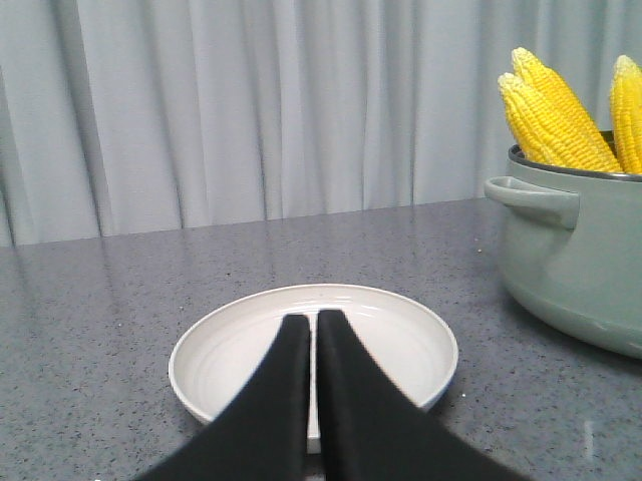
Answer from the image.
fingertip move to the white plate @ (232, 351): 5.5 cm to the left; 16.1 cm down; 21.5 cm forward
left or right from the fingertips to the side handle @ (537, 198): right
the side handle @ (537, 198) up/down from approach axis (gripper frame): 3.8 cm down
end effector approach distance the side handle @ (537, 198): 21.1 cm
